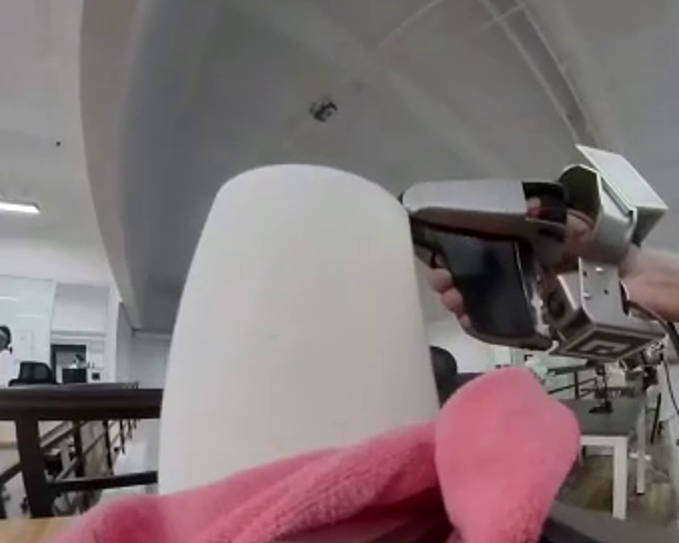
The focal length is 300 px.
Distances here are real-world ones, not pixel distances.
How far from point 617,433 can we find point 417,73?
3.051 m

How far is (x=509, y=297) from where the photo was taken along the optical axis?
17.6 cm

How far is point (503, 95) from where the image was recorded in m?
2.527

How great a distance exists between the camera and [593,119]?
2.167 meters

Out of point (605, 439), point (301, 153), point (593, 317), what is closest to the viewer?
point (593, 317)

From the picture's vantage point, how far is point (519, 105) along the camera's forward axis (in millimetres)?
2568

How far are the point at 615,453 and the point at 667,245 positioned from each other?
4434 millimetres

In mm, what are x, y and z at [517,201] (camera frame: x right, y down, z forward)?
(102, -48, 164)

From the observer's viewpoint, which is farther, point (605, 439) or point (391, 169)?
point (391, 169)

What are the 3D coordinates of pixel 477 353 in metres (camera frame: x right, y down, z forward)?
(2.533, 1.503, 5.130)

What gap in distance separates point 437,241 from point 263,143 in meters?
3.732

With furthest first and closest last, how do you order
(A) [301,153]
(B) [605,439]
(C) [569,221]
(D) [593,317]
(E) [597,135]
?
(A) [301,153]
(E) [597,135]
(B) [605,439]
(C) [569,221]
(D) [593,317]

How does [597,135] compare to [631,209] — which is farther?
[597,135]

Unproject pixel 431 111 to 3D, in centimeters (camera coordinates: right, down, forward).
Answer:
(79.4, -163.7, 292.2)

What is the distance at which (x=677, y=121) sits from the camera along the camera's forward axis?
1762mm

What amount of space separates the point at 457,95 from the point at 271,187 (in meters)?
3.205

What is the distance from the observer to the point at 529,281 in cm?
17.1

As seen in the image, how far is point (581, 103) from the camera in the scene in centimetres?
207.9

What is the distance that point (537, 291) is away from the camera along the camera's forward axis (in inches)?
6.68

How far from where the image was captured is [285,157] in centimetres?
376.5

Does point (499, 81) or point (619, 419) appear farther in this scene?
point (499, 81)

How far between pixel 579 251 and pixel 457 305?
0.091 metres

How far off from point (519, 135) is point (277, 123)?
2.521 m
